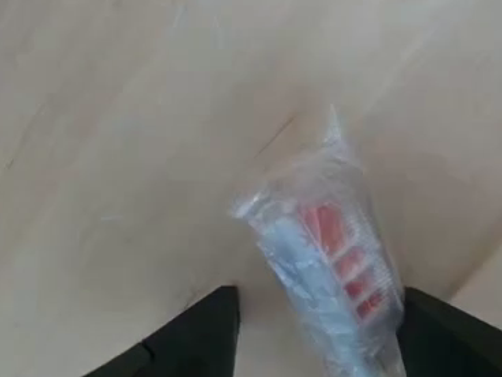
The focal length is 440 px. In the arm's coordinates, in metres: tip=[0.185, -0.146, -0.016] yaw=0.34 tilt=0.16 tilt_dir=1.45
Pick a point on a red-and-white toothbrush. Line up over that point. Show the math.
Red-and-white toothbrush: at (332, 291)
Where the gripper would land: (319, 310)
Offset right in the picture ≈ 0.001 m
Offset up in the picture ≈ 0.009 m
Picture right, in the arm's axes = (cos(yaw), sin(yaw)) = (cos(0.34), sin(0.34)) = (0.943, 0.333)
Picture up, in the arm's axes = (-sin(yaw), cos(yaw)) = (-0.333, 0.943)
Move = offset right × picture right + offset up × picture up = 0.001 × (0.943, 0.333) + 0.009 × (-0.333, 0.943) = (-0.002, 0.009) m
Target = tip + move = (0.185, -0.146) + (-0.002, 0.009) = (0.183, -0.137) m
Distance to move = √((-0.002)² + 0.009²) = 0.009 m
Lined up before the move (within 0.02 m)? 0.009 < 0.02, so yes
